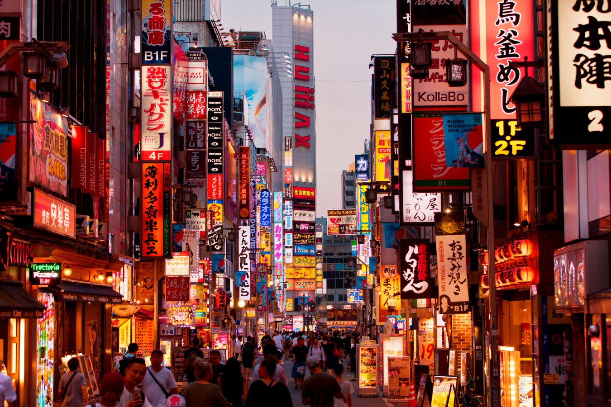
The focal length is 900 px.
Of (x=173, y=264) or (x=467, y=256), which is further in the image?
(x=173, y=264)

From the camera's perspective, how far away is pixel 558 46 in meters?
10.1

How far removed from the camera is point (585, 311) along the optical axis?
46.8 feet

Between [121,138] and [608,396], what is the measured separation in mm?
21583

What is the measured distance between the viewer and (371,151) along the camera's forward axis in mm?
60656

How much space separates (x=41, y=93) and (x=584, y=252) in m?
12.5

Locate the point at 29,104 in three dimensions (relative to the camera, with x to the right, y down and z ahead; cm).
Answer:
(-560, -201, 1820)

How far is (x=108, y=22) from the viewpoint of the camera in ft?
96.8

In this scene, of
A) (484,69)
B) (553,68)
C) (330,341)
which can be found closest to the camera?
(553,68)

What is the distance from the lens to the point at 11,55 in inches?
550

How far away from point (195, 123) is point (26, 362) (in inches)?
871

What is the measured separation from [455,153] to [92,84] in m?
13.7

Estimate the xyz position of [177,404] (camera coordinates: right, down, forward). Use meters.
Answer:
(-1.56, 2.46, 10.92)

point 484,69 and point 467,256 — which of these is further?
point 467,256

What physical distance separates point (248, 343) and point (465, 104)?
38.6 feet

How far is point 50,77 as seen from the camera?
1437 cm

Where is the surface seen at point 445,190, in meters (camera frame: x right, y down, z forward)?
(2.98, -0.27, 19.09)

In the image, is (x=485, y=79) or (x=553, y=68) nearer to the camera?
(x=553, y=68)

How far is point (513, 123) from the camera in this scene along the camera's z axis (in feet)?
58.6

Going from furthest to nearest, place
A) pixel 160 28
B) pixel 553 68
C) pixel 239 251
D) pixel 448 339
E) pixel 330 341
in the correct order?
1. pixel 239 251
2. pixel 330 341
3. pixel 160 28
4. pixel 448 339
5. pixel 553 68

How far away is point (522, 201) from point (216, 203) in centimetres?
3839

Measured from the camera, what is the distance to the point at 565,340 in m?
17.0

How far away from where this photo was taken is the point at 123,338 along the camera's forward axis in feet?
113
